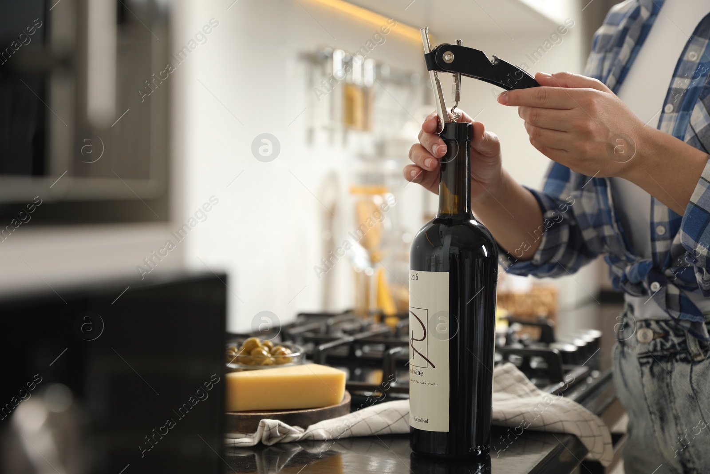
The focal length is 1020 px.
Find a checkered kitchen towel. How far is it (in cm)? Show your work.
Pixel: (507, 412)
Endpoints: (229, 434), (598, 417)
Size in the image = sqrt((598 - 229)^2 + (434 - 417)^2) = 369 px
True size: about 38.3 cm
Distance from the camera = focal length * true size / size in the image = 1020 * 38.3 / 369 = 105.9 cm
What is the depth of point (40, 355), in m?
0.60
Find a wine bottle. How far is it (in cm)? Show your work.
Pixel: (451, 315)
Endpoints: (449, 454), (454, 121)
Size in the image = sqrt((454 - 449)^2 + (454 - 121)^2) = 333 px
True size: about 30.4 cm
Distance from the camera = focal length * true size / size in the image = 1020 * 30.4 / 333 = 93.1 cm
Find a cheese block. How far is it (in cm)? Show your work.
Pixel: (285, 388)
Endpoints: (226, 392), (344, 384)
Size in the image = sqrt((344 - 226)^2 + (392 - 384)^2) = 118 px
True size: about 12.1 cm
Distance from the camera = focal length * true size / size in the image = 1020 * 12.1 / 118 = 104.6 cm
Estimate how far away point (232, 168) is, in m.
1.60
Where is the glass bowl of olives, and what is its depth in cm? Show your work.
Pixel: (262, 355)
Endpoints: (226, 355), (303, 354)
Size in the image = sqrt((303 - 226)^2 + (355 - 354)^2) = 77 px
True size: about 8.3 cm
Distance from the camera = focal length * true size / size in the image = 1020 * 8.3 / 77 = 109.9 cm
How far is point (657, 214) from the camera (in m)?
1.14
